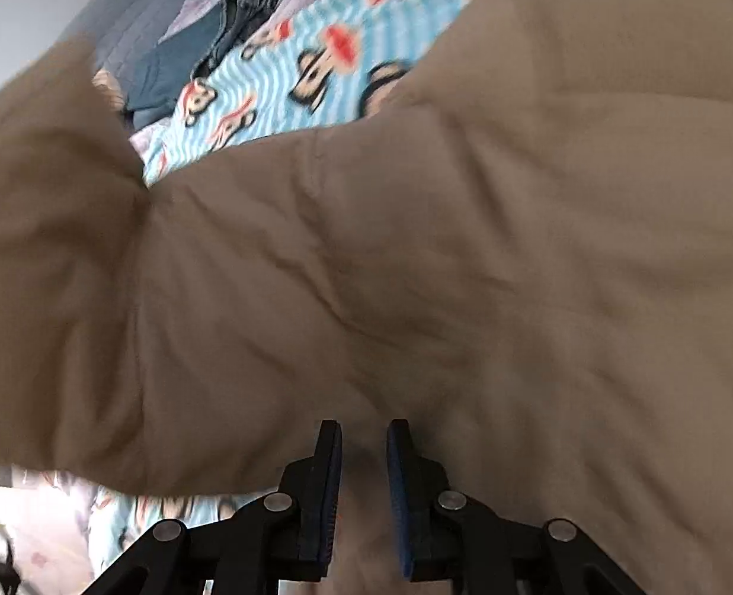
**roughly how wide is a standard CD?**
A standard CD is 12 cm across.

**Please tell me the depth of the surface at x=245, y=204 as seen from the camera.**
Looks like 14.9 cm.

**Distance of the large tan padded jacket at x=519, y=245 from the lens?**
It's about 9.5 cm away.

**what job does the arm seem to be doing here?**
handling or folding fabric

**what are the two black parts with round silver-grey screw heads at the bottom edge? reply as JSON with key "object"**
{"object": "gripper fingers"}

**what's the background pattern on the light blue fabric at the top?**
It has blue and white stripes behind the printed figures.

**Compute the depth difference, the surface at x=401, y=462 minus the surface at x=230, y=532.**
It's 2.6 cm farther away.

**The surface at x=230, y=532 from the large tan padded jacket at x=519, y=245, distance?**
It's about 10.1 cm.

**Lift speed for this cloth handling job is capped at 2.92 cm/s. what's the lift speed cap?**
2.92 cm/s

